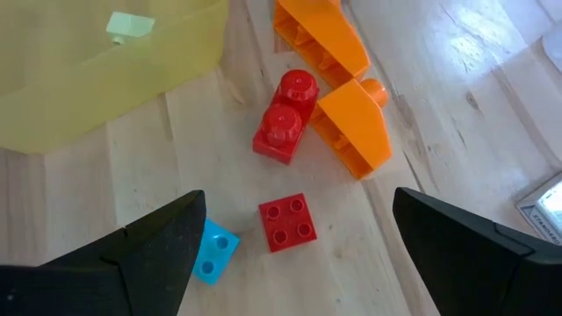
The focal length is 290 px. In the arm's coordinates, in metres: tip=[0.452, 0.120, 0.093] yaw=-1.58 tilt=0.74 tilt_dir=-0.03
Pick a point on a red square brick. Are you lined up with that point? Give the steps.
Red square brick: at (288, 222)
Spot straight below the gripper: (293, 231)
Error right in the picture ≈ -0.003 m
Error up in the picture ≈ 0.005 m
Picture right, in the arm's axes = (cos(yaw), sin(yaw)) = (cos(-1.58), sin(-1.58)) = (-0.009, -1.000)
Picture up, in the arm's axes = (-sin(yaw), cos(yaw)) = (1.000, -0.009)
Move = error right * picture right + error up * picture up = -0.003 * (-0.009, -1.000) + 0.005 * (1.000, -0.009) = (0.005, 0.003) m
Target = tip + move = (0.452, 0.120) + (0.005, 0.003) = (0.457, 0.123) m
Distance to move = sqrt(0.005^2 + 0.003^2) = 0.006 m
Lined up (within 0.02 m)? 0.006 < 0.02, so yes
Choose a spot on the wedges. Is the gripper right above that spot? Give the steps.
Wedges: at (342, 96)
Spot straight below the gripper: (293, 231)
Error right in the picture ≈ 0.035 m
Error up in the picture ≈ 0.093 m
Picture right, in the arm's axes = (cos(yaw), sin(yaw)) = (cos(-1.58), sin(-1.58)) = (-0.009, -1.000)
Picture up, in the arm's axes = (-sin(yaw), cos(yaw)) = (1.000, -0.009)
Move = error right * picture right + error up * picture up = 0.035 * (-0.009, -1.000) + 0.093 * (1.000, -0.009) = (0.093, -0.036) m
Target = tip + move = (0.452, 0.120) + (0.093, -0.036) = (0.545, 0.084) m
Distance to move = sqrt(0.093^2 + (-0.036)^2) = 0.100 m
Lined up (within 0.02 m)? 0.100 >= 0.02, so no
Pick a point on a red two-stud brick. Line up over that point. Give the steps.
Red two-stud brick: at (284, 118)
Spot straight below the gripper: (293, 231)
Error right in the picture ≈ -0.007 m
Error up in the picture ≈ 0.071 m
Picture right, in the arm's axes = (cos(yaw), sin(yaw)) = (cos(-1.58), sin(-1.58)) = (-0.009, -1.000)
Picture up, in the arm's axes = (-sin(yaw), cos(yaw)) = (1.000, -0.009)
Move = error right * picture right + error up * picture up = -0.007 * (-0.009, -1.000) + 0.071 * (1.000, -0.009) = (0.071, 0.006) m
Target = tip + move = (0.452, 0.120) + (0.071, 0.006) = (0.523, 0.126) m
Distance to move = sqrt(0.071^2 + 0.006^2) = 0.071 m
Lined up to begin with (within 0.02 m)? 0.071 >= 0.02, so no
